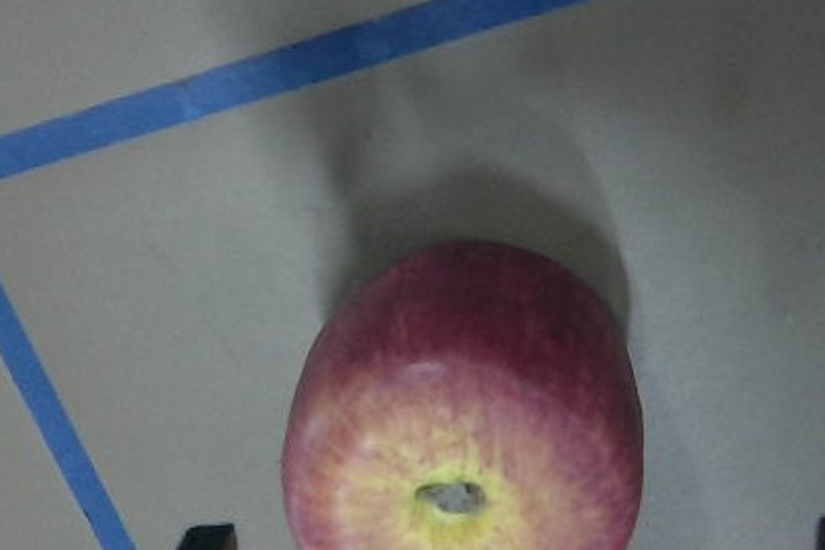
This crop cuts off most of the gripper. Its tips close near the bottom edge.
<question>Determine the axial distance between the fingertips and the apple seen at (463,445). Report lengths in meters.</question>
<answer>approximately 0.013 m</answer>
